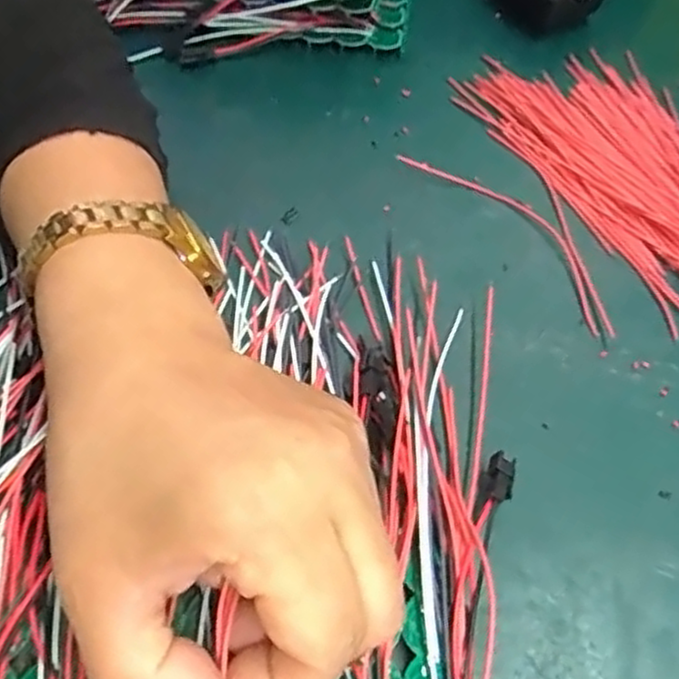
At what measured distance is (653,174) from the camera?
347 millimetres

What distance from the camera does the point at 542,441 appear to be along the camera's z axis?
0.263 m

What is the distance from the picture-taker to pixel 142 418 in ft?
0.590

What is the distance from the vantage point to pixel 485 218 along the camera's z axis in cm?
33.2

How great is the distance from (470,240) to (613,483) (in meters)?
0.125

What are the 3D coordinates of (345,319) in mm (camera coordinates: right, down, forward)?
(3, -8, 295)

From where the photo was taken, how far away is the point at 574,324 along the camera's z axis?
0.972 feet

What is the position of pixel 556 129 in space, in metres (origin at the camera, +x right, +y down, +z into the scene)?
(0.112, -0.108, 0.367)

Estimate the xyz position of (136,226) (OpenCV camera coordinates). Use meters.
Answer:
(-0.063, -0.035, 0.232)

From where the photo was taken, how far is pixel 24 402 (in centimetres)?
26.0

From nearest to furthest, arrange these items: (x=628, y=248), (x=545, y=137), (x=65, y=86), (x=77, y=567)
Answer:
(x=77, y=567)
(x=65, y=86)
(x=628, y=248)
(x=545, y=137)

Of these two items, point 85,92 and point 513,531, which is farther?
point 85,92

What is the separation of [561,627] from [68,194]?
217 millimetres

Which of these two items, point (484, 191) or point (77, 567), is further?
point (484, 191)

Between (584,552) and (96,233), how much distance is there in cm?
18.7

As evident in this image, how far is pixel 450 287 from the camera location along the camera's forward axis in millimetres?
305

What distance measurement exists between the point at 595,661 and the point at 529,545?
4.0 centimetres

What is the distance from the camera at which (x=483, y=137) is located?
0.369m

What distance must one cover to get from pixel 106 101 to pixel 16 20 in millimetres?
39

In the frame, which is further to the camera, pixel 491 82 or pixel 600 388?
pixel 491 82

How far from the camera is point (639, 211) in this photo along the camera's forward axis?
1.073ft

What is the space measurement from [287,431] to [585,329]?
0.555 ft

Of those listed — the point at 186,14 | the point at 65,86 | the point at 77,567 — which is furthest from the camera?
the point at 186,14
